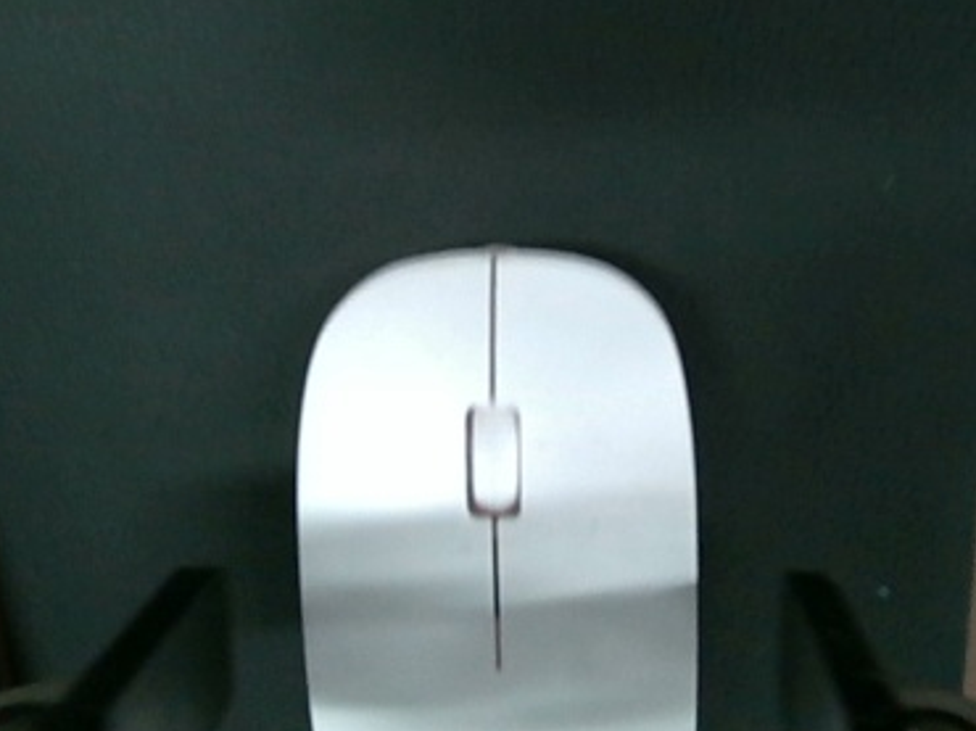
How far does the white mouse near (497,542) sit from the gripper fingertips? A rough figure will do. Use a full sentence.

From the end effector fingertips to the white mouse near (497,542) it is 2 cm.

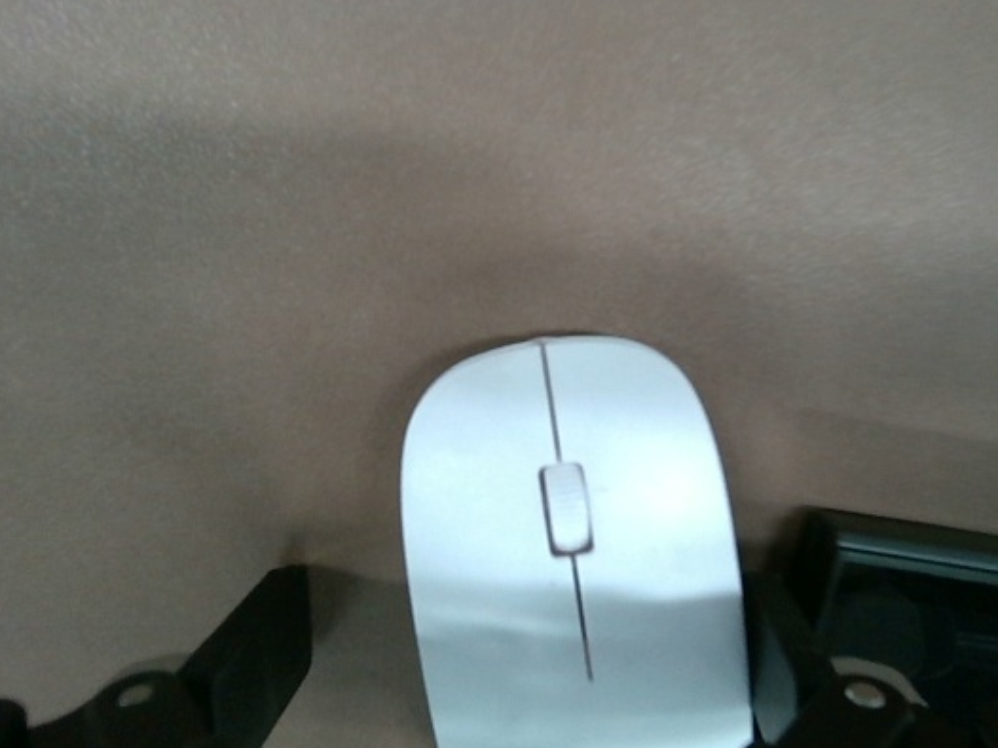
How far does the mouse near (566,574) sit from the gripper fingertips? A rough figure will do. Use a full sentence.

From the end effector fingertips to the mouse near (566,574) it is 5 cm.

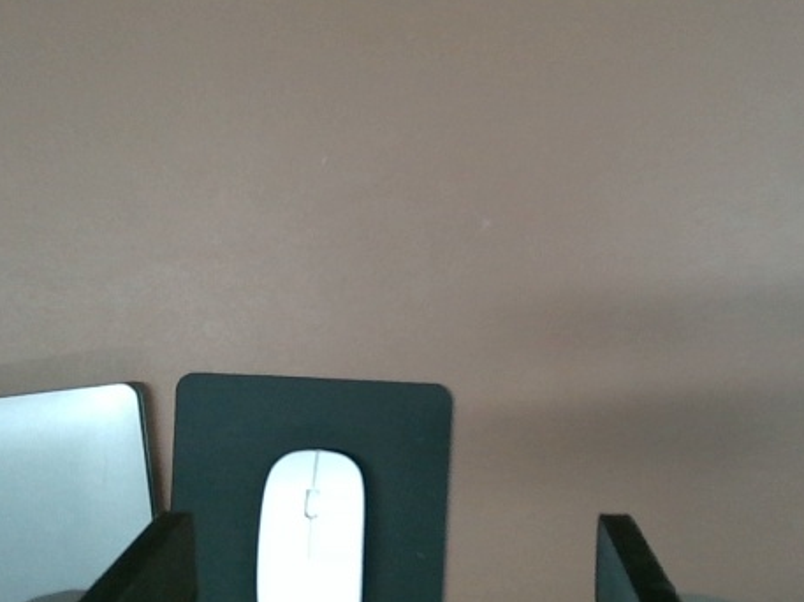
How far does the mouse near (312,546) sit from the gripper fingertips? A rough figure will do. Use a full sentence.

From the end effector fingertips to the mouse near (312,546) it is 24 cm.

